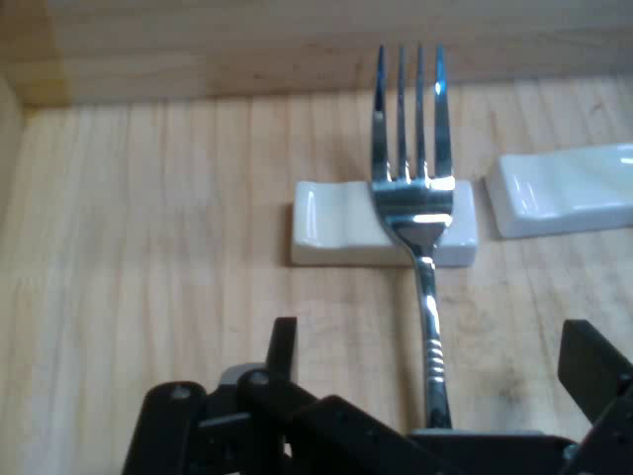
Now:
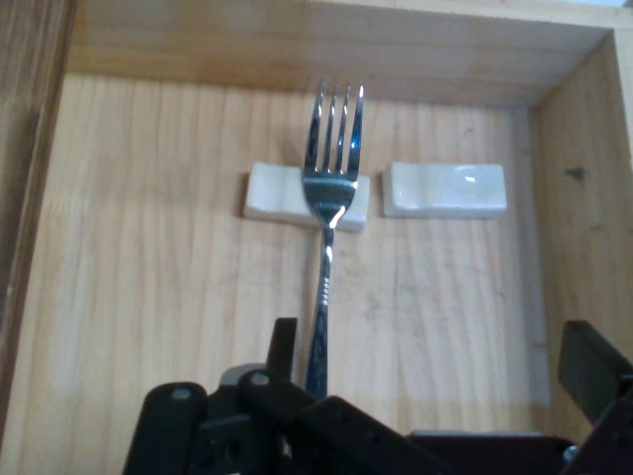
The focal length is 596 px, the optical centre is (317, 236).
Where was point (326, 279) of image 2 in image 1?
[434, 341]
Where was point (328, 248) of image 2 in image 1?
[429, 294]
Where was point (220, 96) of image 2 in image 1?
[243, 109]
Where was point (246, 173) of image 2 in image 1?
[289, 203]
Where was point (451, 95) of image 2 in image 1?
[564, 61]
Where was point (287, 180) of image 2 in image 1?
[348, 200]
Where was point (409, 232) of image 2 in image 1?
[545, 256]
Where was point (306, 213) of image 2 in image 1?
[384, 242]
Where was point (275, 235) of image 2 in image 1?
[342, 285]
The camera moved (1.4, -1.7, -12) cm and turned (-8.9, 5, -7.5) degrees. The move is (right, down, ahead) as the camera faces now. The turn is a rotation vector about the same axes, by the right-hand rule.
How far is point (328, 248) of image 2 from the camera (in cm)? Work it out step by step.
In image 1: (429, 294)
Lens distortion: small
Without the rotation = (429, 294) rotated by (8.9, -5, 7.5) degrees = (373, 212)
Disparity in x = 373 - 328 = 45 px
Pixels from centre = 373 - 317 = 56 px
Depth = (focal length * move right - pixels from centre * move ahead) / disparity = (596 * 1.4 - 56 * (-12)) / 45 = (834.4 - (-672)) / 45 = 1506.4 / 45 = 33.5 cm
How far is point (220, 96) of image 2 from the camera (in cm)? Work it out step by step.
In image 1: (243, 109)
Lens distortion: small
Without the rotation = (243, 109) rotated by (8.9, -5, 7.5) degrees = (209, -7)
Disparity in y = -7 - 96 = -103 px
Pixels from centre = -7 - 236 = -243 px
Depth = (focal length * move down - pixels from centre * move ahead) / disparity = (596 * (-1.7) - (-243) * (-12)) / (-103) = (-1013.2 - 2916) / (-103) = -3929.2 / (-103) = 38.1 cm
